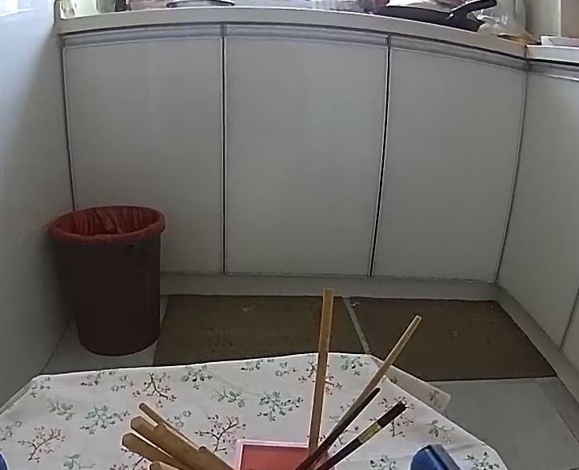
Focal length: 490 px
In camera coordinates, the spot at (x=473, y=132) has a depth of four feet.
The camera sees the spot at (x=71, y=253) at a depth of three feet.
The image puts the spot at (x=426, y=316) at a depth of four feet.
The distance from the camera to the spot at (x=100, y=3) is four feet.
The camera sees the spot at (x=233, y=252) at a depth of four feet.
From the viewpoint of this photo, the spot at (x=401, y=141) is four feet away.
